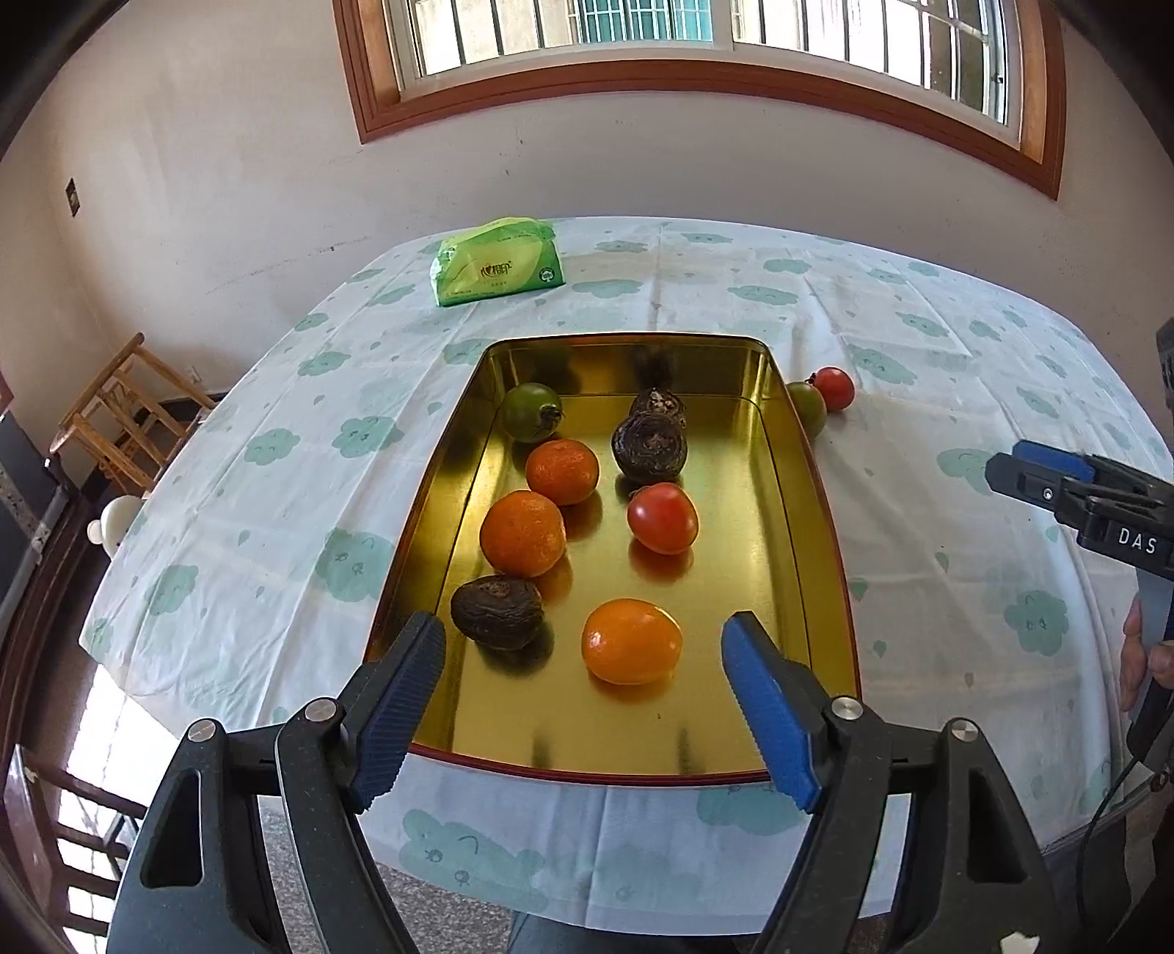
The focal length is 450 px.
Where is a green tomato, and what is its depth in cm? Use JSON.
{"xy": [530, 412], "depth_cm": 25.4}
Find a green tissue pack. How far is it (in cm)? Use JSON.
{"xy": [497, 263], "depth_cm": 40.4}
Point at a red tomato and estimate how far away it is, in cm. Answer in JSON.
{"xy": [835, 387], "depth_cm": 26.1}
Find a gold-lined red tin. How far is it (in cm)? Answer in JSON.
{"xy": [800, 514], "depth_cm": 19.8}
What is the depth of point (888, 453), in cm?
24.7
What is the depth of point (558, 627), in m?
0.200
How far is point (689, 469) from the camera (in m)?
0.253
